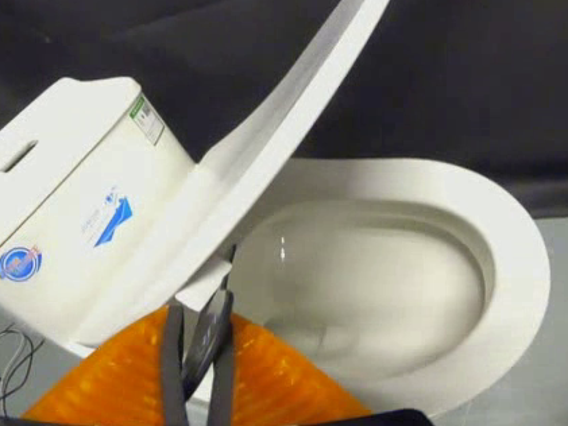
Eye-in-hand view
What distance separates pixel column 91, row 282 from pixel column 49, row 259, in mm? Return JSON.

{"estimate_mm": 66}

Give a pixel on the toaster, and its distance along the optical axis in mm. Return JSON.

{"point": null, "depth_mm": null}

